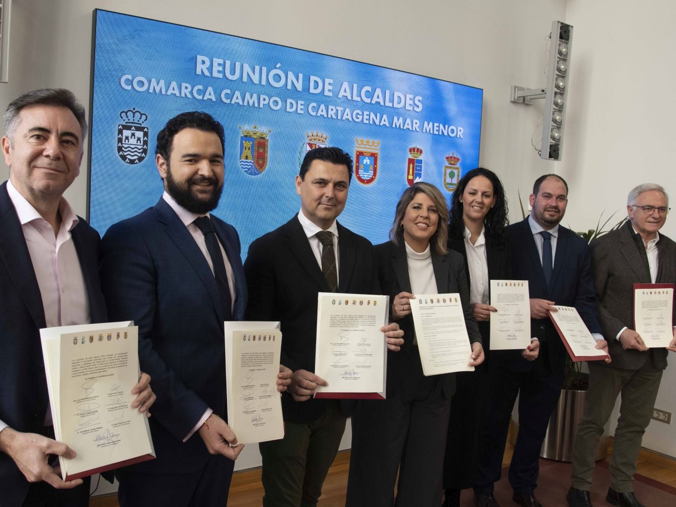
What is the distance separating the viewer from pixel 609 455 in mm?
4499

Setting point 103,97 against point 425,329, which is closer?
point 425,329

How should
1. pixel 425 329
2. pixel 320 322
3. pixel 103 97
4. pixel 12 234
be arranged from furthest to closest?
pixel 103 97 → pixel 425 329 → pixel 320 322 → pixel 12 234

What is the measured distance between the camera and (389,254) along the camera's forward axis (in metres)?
2.51

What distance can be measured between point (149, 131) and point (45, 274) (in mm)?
1924

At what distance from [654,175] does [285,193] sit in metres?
2.89

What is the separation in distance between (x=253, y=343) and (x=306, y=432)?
578 millimetres

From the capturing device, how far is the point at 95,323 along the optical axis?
1374 mm

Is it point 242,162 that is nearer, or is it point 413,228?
point 413,228

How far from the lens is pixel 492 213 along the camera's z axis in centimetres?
298

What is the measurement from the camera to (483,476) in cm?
321

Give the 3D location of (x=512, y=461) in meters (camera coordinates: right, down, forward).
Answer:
(1.01, 1.21, 3.41)

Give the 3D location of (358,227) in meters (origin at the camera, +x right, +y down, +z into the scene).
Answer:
(0.14, -0.18, 4.06)

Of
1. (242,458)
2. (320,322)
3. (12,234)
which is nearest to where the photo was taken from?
(12,234)

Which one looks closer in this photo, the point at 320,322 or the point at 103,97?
the point at 320,322

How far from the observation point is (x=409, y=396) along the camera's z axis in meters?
2.50

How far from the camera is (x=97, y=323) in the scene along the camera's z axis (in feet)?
4.62

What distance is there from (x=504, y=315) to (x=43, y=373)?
83.6 inches

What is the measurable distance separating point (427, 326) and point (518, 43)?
3.43m

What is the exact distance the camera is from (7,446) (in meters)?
1.19

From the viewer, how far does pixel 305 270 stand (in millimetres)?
2068

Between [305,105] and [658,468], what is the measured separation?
3.60 m

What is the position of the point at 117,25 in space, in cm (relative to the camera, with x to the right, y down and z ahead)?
(-115, -118, 300)
